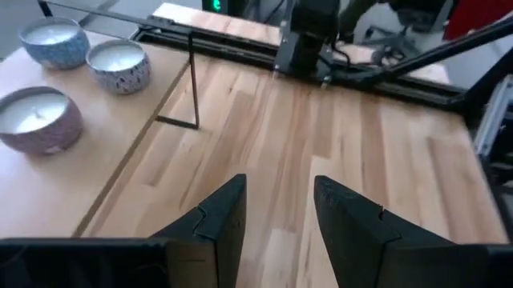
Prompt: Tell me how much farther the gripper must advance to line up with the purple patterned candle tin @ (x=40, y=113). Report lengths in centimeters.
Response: 12.5 cm more.

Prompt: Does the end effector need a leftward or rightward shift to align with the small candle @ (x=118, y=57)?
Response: left

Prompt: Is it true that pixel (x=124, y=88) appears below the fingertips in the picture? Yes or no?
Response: No.

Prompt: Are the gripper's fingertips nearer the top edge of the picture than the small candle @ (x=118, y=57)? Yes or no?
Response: No.

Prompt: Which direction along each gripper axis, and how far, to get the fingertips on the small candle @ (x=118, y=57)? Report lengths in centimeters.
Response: Move the gripper 16.1 cm left, 5.1 cm up and 19.5 cm forward.

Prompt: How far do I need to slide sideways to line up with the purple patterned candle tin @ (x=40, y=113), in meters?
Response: About 0.202 m left.

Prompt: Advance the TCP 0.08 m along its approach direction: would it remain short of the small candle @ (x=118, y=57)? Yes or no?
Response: Yes

